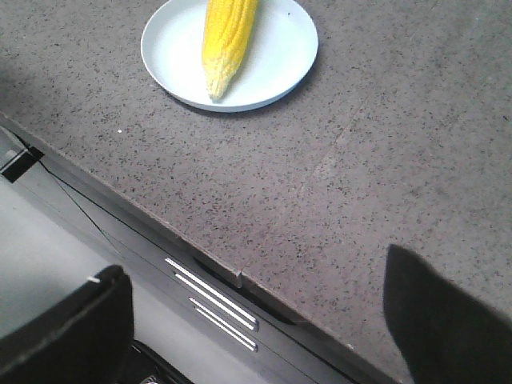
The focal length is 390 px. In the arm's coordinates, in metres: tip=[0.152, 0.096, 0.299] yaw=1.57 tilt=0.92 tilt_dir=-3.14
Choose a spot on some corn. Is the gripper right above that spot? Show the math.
Corn: pixel (230, 18)
Spot straight below the gripper: (265, 373)
Error right in the picture: about -0.027 m
Error up in the picture: about 0.310 m
Picture right, in the arm's axes = (cos(yaw), sin(yaw)) = (cos(1.57), sin(1.57)) = (0.001, 1.000)
Picture up, in the arm's axes = (-sin(yaw), cos(yaw)) = (-1.000, 0.001)
Move = error right * picture right + error up * picture up = -0.027 * (0.001, 1.000) + 0.310 * (-1.000, 0.001) = (-0.310, -0.027) m
New position = tip + move = (0.152, 0.096) + (-0.310, -0.027) = (-0.158, 0.069) m
Length of the move = sqrt((-0.310)^2 + (-0.027)^2) = 0.311 m
Lined up (within 0.02 m)? 0.311 >= 0.02, so no
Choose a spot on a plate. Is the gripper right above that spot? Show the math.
Plate: pixel (283, 44)
Spot straight below the gripper: (265, 373)
Error right in the picture: about 0.028 m
Error up in the picture: about 0.325 m
Picture right, in the arm's axes = (cos(yaw), sin(yaw)) = (cos(1.57), sin(1.57)) = (0.001, 1.000)
Picture up, in the arm's axes = (-sin(yaw), cos(yaw)) = (-1.000, 0.001)
Move = error right * picture right + error up * picture up = 0.028 * (0.001, 1.000) + 0.325 * (-1.000, 0.001) = (-0.325, 0.028) m
New position = tip + move = (0.152, 0.096) + (-0.325, 0.028) = (-0.173, 0.124) m
Length of the move = sqrt((-0.325)^2 + 0.028^2) = 0.326 m
Lined up (within 0.02 m)? 0.326 >= 0.02, so no
